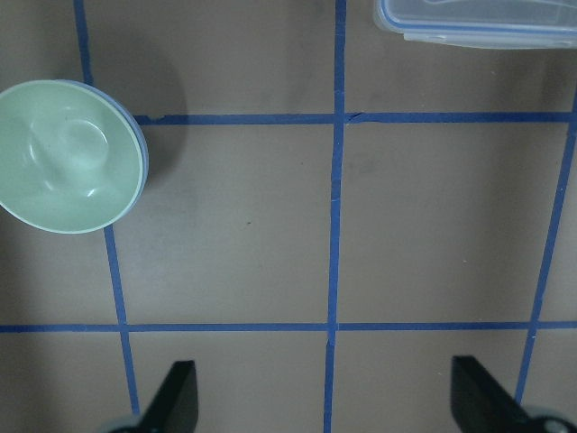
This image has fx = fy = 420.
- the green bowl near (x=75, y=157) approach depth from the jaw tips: 0.27 metres
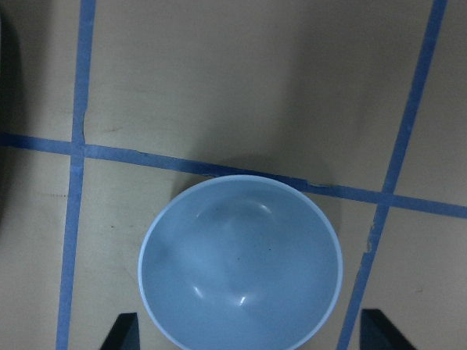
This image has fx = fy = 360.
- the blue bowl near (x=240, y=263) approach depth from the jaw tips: 0.13 metres
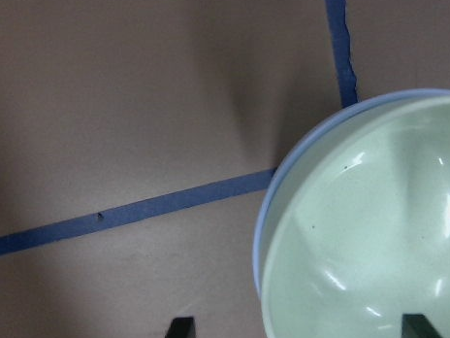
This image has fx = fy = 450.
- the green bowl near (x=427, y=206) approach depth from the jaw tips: 0.08 metres
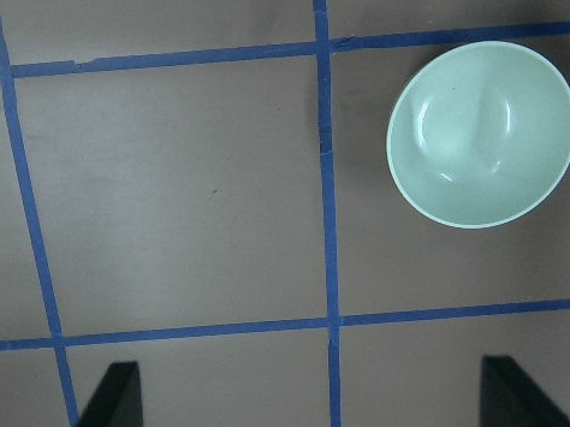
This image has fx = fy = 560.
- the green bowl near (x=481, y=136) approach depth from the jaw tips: 0.29 metres
